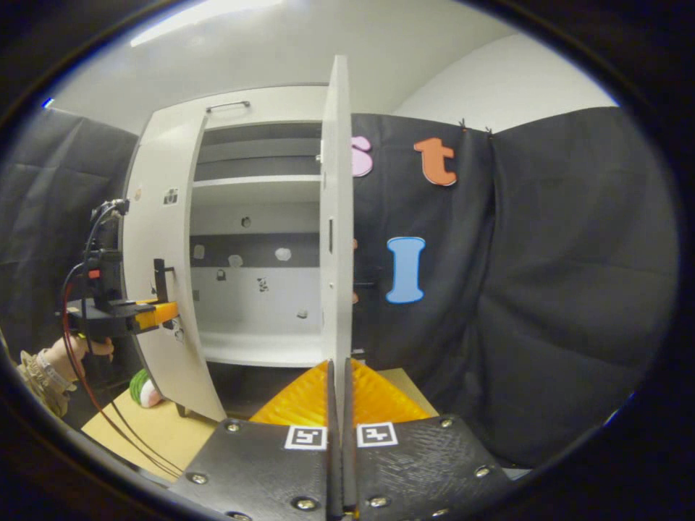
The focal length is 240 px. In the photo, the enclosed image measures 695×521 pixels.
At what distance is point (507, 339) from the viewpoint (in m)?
0.550

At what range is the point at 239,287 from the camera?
2.376 ft

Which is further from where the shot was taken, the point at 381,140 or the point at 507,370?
the point at 381,140

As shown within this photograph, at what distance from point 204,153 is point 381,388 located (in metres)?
0.857

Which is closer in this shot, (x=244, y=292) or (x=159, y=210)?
(x=159, y=210)

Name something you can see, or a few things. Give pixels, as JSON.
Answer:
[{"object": "shoe cabinet", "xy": [260, 108]}]

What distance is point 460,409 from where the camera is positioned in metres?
0.685

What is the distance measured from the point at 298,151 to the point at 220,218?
14.54 inches

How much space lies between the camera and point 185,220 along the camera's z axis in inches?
12.19

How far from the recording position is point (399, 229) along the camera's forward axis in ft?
2.352

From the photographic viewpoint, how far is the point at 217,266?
27.98 inches

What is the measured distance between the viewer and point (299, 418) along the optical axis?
7.6cm

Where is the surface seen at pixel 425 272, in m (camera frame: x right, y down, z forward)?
(0.248, 0.042, 0.707)

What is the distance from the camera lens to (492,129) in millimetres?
631

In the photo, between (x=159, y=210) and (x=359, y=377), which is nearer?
(x=359, y=377)

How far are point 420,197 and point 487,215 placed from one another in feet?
0.789

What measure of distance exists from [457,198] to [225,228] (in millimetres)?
785

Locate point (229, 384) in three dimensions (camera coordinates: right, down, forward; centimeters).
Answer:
(-34.4, 41.7, 52.8)
